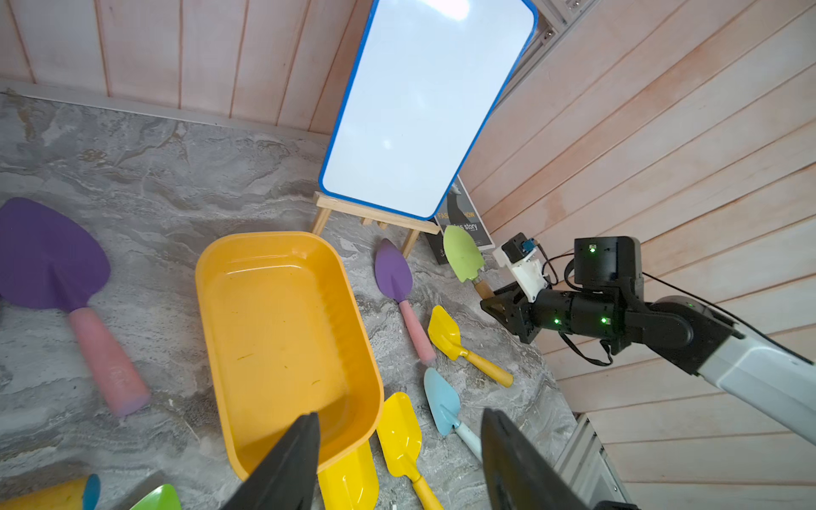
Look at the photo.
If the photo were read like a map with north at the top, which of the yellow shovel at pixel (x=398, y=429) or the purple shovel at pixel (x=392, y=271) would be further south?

the yellow shovel

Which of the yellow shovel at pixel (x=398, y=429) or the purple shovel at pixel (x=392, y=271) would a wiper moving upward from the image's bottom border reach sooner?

the yellow shovel

